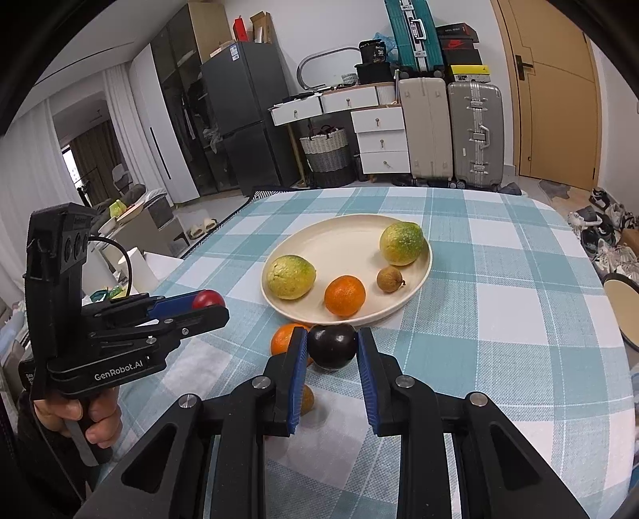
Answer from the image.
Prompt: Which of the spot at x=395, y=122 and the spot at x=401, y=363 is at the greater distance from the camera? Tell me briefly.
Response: Looks like the spot at x=395, y=122.

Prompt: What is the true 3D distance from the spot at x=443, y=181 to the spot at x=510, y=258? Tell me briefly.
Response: Somewhere around 155.0 cm.

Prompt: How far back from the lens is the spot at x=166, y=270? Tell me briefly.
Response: Somewhere near 65.4 cm.

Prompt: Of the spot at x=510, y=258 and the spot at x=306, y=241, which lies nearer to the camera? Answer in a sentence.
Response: That's the spot at x=510, y=258.

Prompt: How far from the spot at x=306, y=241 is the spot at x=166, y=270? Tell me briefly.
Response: Around 56.8 cm.

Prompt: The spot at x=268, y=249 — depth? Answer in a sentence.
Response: It's 39.8 cm away.

